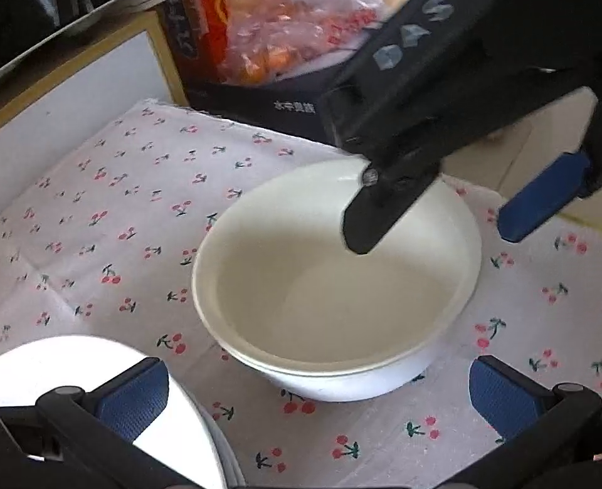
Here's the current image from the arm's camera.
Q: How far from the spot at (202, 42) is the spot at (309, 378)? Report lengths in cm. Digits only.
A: 60.8
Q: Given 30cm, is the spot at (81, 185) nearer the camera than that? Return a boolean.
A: False
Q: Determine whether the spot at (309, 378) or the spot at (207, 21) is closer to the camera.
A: spot at (309, 378)
